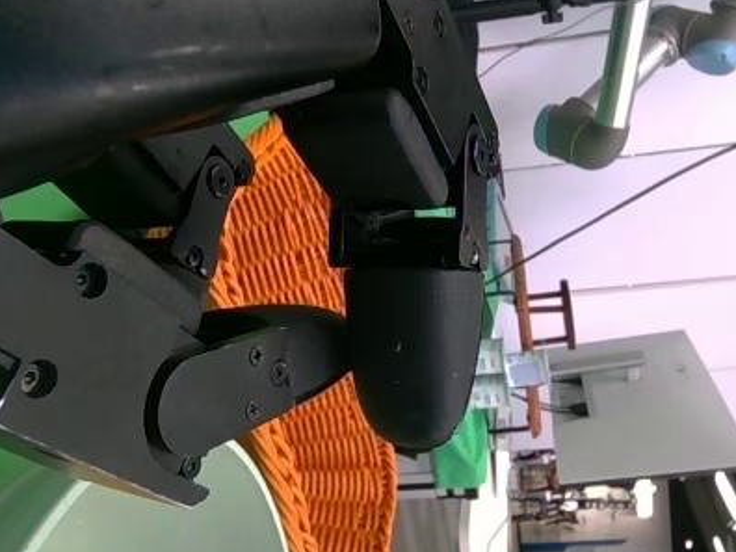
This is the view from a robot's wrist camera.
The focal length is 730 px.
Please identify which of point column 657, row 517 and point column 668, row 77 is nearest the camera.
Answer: Point column 668, row 77 is nearer.
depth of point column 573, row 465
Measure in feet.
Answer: About 4.7 ft.
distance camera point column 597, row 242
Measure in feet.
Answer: Close to 6.7 ft.
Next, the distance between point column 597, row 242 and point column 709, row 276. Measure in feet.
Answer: About 1.2 ft.
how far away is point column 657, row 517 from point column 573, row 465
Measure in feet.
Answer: Somewhere around 14.2 ft.
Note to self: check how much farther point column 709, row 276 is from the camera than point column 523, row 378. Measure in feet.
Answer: Just about 3.4 ft.
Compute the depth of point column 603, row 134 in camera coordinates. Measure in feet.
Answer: 4.7 ft, roughly.
